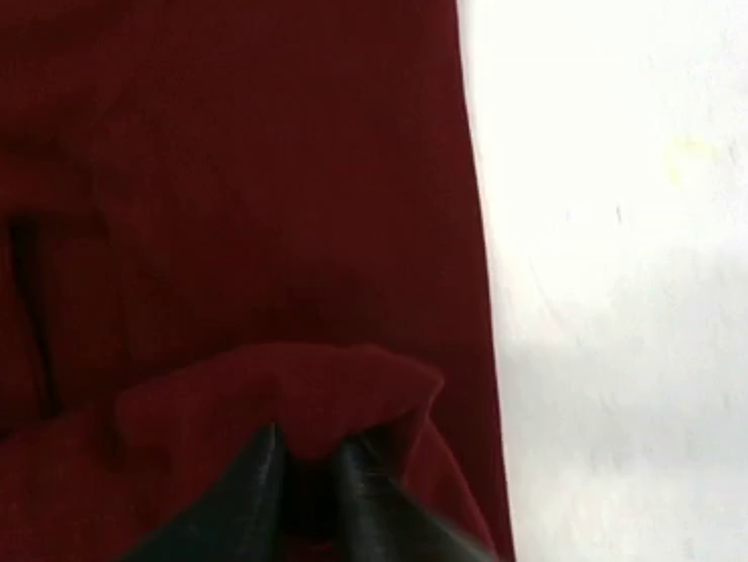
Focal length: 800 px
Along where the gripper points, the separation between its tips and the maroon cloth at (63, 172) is 9 cm.
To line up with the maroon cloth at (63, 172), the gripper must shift left.
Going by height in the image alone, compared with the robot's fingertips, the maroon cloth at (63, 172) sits higher.
